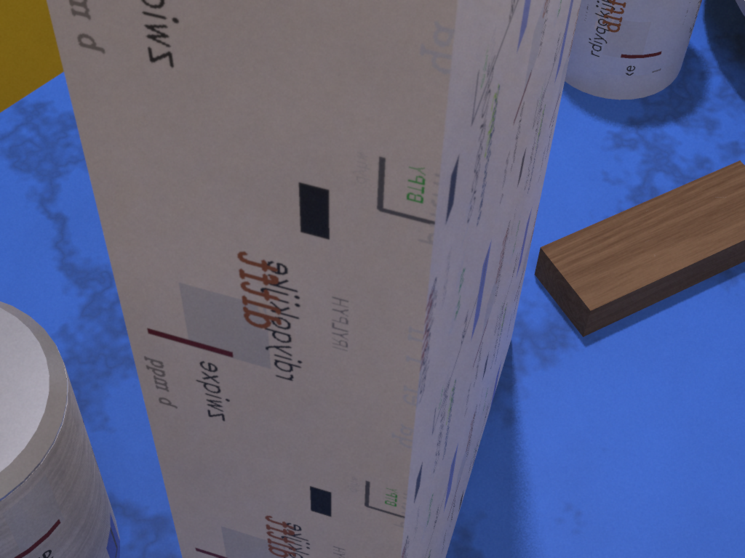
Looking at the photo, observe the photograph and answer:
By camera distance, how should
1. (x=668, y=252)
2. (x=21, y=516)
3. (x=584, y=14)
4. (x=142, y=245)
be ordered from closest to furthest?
(x=142, y=245)
(x=21, y=516)
(x=668, y=252)
(x=584, y=14)

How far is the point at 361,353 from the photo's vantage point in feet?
0.61

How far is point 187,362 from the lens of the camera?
0.673 feet

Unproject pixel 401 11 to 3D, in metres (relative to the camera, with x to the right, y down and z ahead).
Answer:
(0.003, -0.029, 0.131)

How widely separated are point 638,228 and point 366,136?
354 mm

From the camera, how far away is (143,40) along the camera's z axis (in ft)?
0.48

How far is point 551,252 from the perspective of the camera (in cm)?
47.7

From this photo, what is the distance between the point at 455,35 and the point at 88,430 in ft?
1.12

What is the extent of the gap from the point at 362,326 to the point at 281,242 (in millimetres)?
19

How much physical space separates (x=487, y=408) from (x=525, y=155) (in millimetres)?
166

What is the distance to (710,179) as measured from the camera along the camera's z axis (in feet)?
1.65

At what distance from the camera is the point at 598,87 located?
550 millimetres

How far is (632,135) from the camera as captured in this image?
0.54 metres

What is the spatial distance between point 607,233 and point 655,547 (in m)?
0.13

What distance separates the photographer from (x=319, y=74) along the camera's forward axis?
0.14 metres

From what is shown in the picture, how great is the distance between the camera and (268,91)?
147 millimetres

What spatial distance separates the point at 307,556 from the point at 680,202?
0.29m

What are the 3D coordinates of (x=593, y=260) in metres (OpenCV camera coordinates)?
(0.086, -0.007, 0.475)

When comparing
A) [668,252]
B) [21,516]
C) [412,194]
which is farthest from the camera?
[668,252]

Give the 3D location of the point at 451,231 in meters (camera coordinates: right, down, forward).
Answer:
(0.011, -0.007, 0.177)

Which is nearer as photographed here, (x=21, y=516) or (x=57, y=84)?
(x=21, y=516)

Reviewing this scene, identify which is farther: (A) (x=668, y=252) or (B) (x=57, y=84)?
(B) (x=57, y=84)

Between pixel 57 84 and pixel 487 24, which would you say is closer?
pixel 487 24
